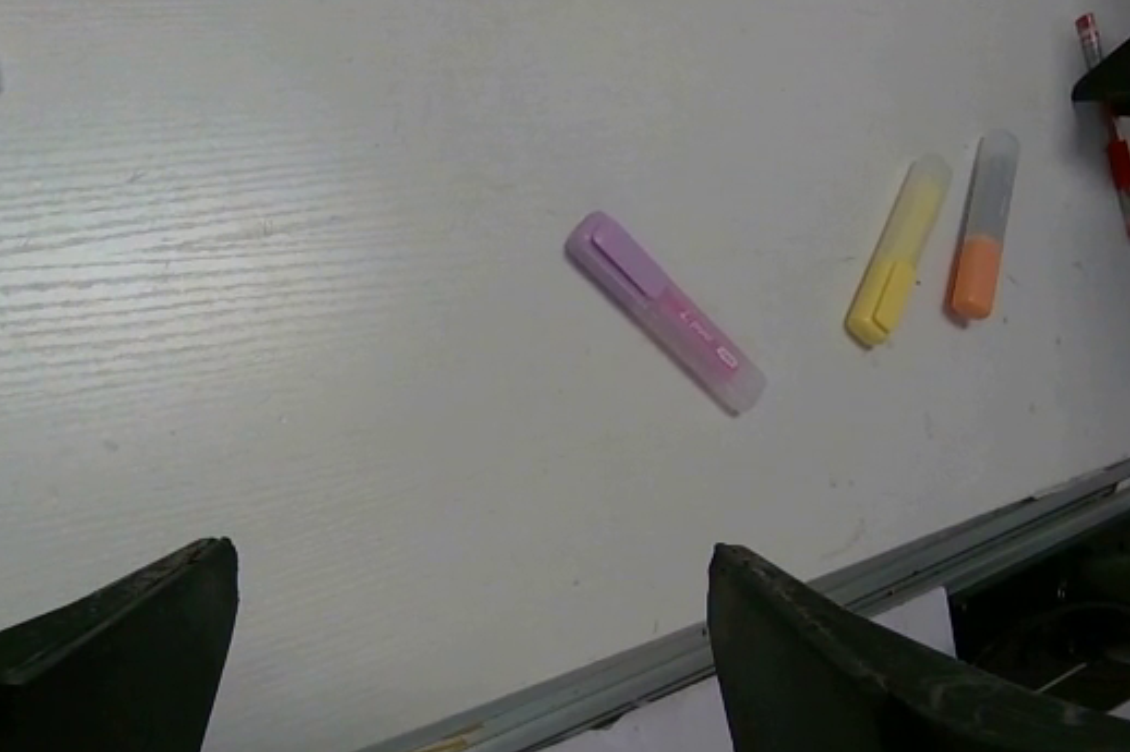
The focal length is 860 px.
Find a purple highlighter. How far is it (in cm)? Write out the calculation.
Location: (605, 249)
Endpoints: (647, 333), (684, 296)
Apparent size = sqrt((684 - 647)^2 + (333 - 296)^2) = 52 px
Real size: about 2.3 cm
Depth = focal length * real size / apparent size = 860 * 2.3 / 52 = 38.0 cm
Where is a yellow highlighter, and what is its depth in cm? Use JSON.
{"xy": [891, 273], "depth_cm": 44.4}
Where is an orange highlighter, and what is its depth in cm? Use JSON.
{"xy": [998, 162], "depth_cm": 49.2}
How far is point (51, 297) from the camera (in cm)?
28.9
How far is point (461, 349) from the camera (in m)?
0.351
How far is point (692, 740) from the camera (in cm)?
38.7
